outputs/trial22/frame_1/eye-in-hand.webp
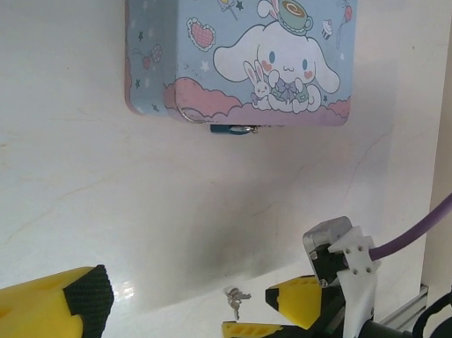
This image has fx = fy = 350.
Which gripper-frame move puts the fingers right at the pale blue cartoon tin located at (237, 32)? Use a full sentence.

The displacement from the fingertips to the pale blue cartoon tin located at (237, 32) in the end-effector frame is 1.0 in left, 1.7 in up and 6.1 in forward.

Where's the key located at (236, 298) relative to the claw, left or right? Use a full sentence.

To bring the tool in line with the key located at (236, 298), nudge it left.

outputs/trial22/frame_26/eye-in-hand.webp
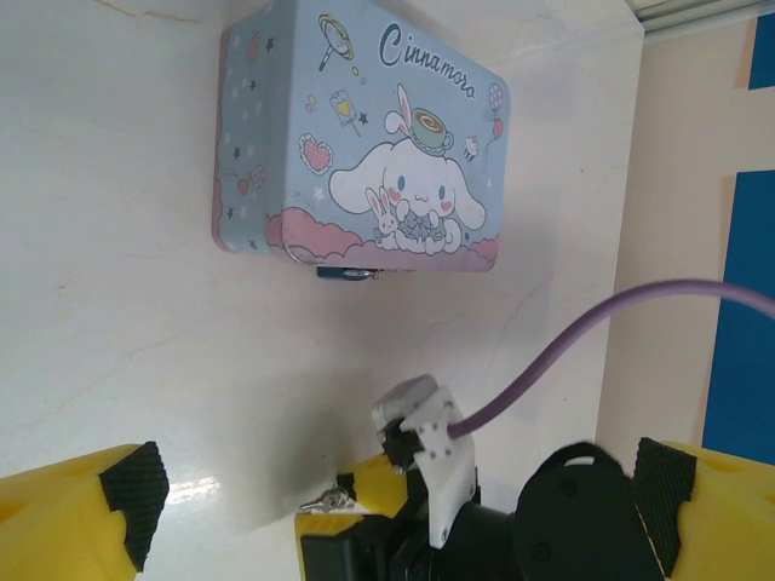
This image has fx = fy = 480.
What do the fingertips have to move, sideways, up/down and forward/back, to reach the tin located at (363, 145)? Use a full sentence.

The TCP reaches the tin located at (363, 145) after a tool-frame translation of 0.6 in left, 1.2 in up and 6.8 in forward.

